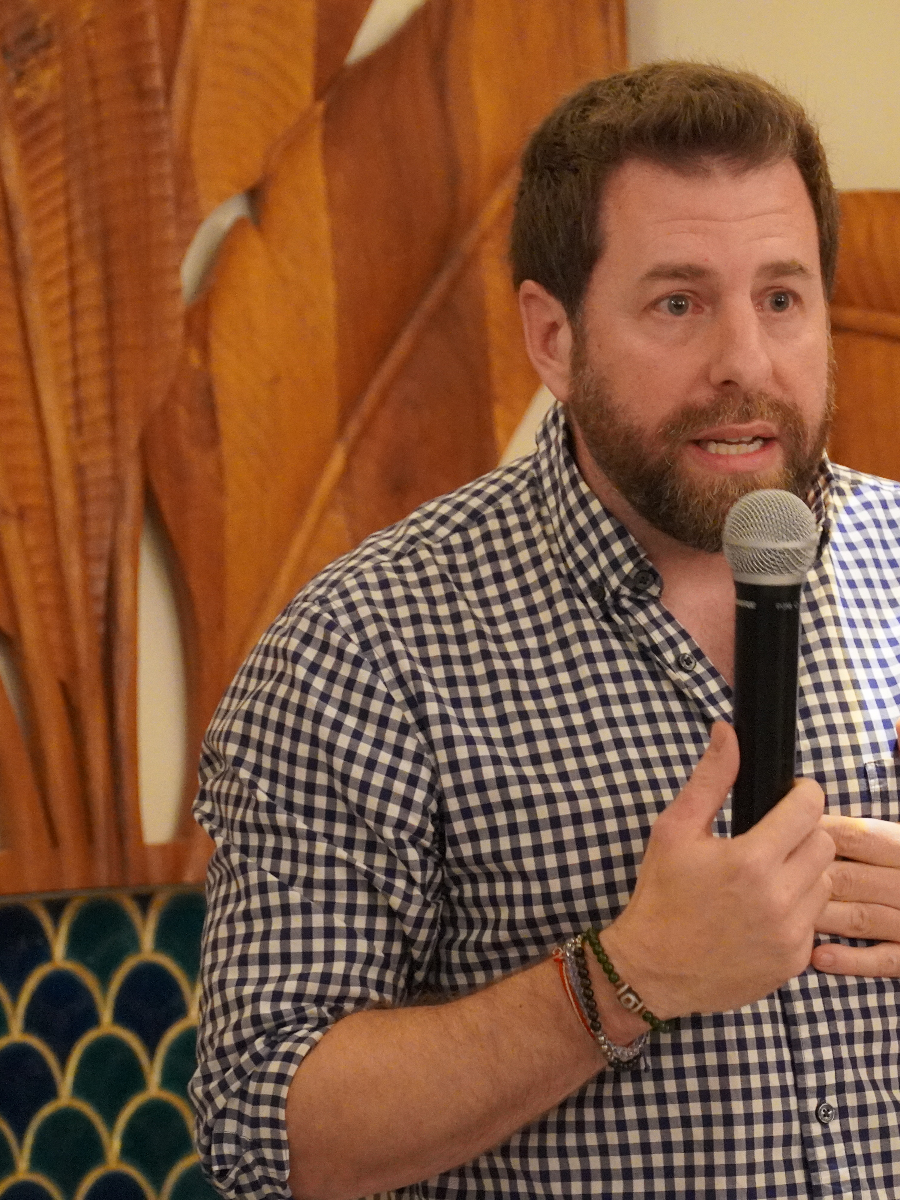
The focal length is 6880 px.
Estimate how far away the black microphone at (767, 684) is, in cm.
382.0
